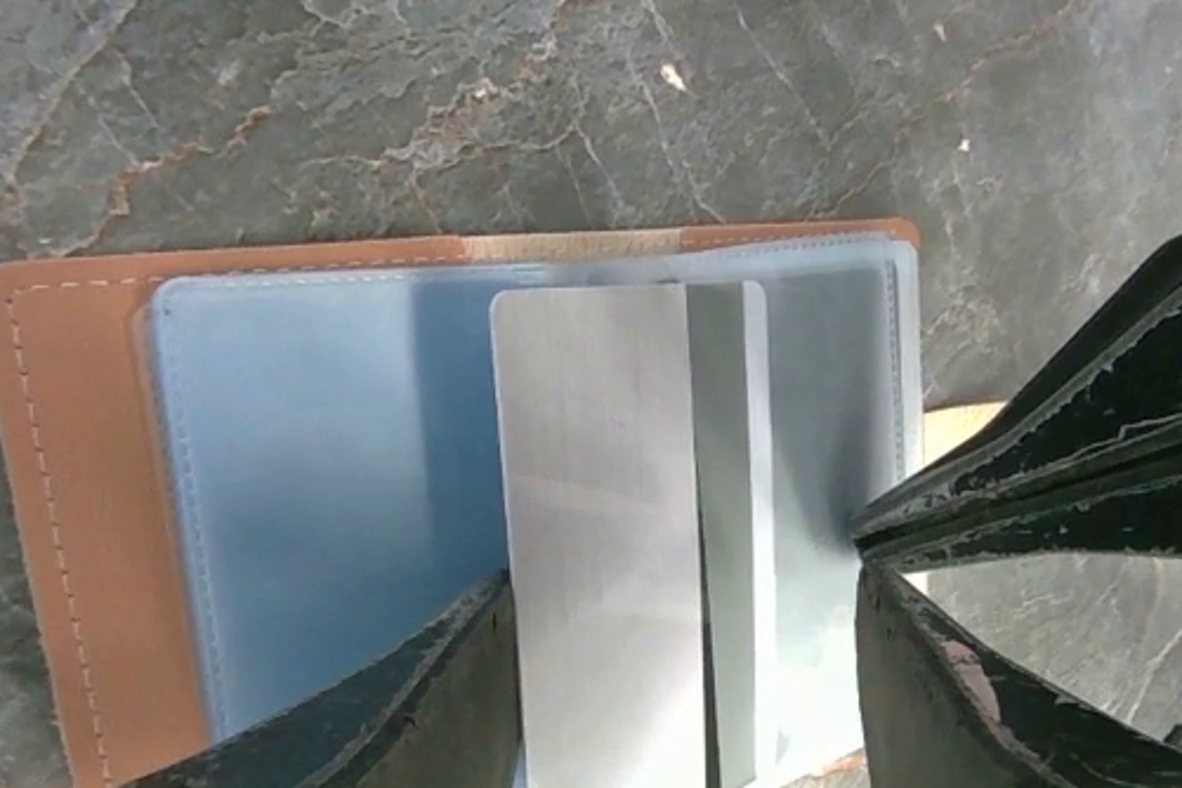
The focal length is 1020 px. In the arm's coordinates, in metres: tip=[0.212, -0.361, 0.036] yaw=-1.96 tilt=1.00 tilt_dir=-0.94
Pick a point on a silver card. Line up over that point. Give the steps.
Silver card: at (593, 581)
Spot straight below the gripper: (641, 581)
Gap right in the picture: about -0.009 m
Gap up in the picture: about 0.001 m
Picture right, in the arm's axes = (cos(yaw), sin(yaw)) = (cos(-1.96), sin(-1.96)) = (-0.379, -0.925)
Picture up, in the arm's axes = (-sin(yaw), cos(yaw)) = (0.925, -0.379)
Move = gap right * picture right + gap up * picture up = -0.009 * (-0.379, -0.925) + 0.001 * (0.925, -0.379) = (0.004, 0.008) m
Goal = tip + move = (0.212, -0.361) + (0.004, 0.008) = (0.216, -0.353) m
Distance to move = sqrt(0.004^2 + 0.008^2) = 0.009 m
Lined up before the move (within 0.02 m)? 0.009 < 0.02, so yes
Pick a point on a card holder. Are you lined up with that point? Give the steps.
Card holder: at (74, 510)
Spot straight below the gripper: (641, 581)
Gap right in the picture: about -0.074 m
Gap up in the picture: about 0.016 m
Picture right, in the arm's axes = (cos(yaw), sin(yaw)) = (cos(-1.96), sin(-1.96)) = (-0.379, -0.925)
Picture up, in the arm's axes = (-sin(yaw), cos(yaw)) = (0.925, -0.379)
Move = gap right * picture right + gap up * picture up = -0.074 * (-0.379, -0.925) + 0.016 * (0.925, -0.379) = (0.043, 0.062) m
Goal = tip + move = (0.212, -0.361) + (0.043, 0.062) = (0.255, -0.299) m
Distance to move = sqrt(0.043^2 + 0.062^2) = 0.075 m
Lined up (within 0.02 m)? 0.075 >= 0.02, so no
